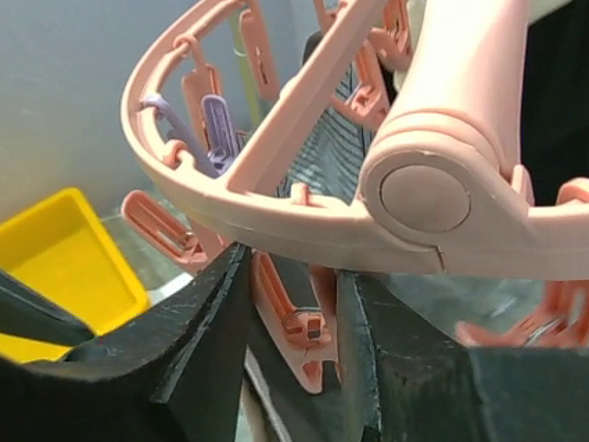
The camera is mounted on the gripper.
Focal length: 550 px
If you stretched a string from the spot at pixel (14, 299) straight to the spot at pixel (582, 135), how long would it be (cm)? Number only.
40
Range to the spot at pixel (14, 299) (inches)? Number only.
8
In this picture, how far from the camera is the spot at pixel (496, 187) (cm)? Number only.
10
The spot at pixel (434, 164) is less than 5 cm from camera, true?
No.
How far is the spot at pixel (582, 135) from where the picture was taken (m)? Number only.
0.41
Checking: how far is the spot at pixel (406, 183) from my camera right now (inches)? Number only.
4
